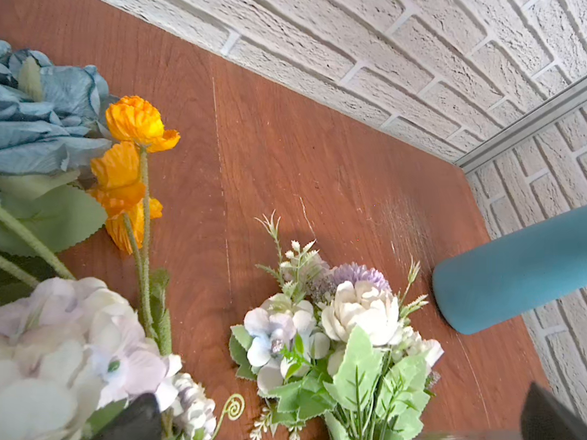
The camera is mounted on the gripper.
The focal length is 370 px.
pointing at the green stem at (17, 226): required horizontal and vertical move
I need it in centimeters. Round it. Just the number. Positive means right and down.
(-15, 0)
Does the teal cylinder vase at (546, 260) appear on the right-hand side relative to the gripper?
Yes
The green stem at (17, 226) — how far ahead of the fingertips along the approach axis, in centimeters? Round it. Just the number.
9
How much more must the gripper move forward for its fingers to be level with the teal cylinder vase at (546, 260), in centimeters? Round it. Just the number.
28
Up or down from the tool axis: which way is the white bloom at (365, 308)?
down
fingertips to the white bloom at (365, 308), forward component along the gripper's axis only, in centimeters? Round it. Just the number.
13
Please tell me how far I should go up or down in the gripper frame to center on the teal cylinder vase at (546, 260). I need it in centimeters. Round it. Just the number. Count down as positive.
16
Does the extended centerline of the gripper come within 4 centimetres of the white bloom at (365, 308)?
No
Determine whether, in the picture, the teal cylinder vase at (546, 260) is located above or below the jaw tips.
Above
